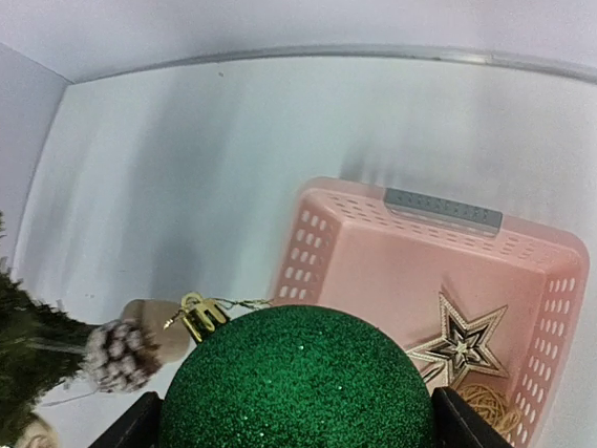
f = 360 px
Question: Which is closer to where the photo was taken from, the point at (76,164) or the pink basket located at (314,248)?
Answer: the pink basket located at (314,248)

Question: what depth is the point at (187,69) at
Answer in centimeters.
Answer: About 48.0 cm from the camera.

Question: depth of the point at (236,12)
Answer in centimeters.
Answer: Around 37.2 cm.

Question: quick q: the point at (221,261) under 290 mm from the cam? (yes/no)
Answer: no

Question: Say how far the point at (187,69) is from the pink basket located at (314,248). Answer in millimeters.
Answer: That's roughly 355 mm.

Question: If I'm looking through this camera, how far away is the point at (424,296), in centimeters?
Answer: It's about 28.7 cm away.

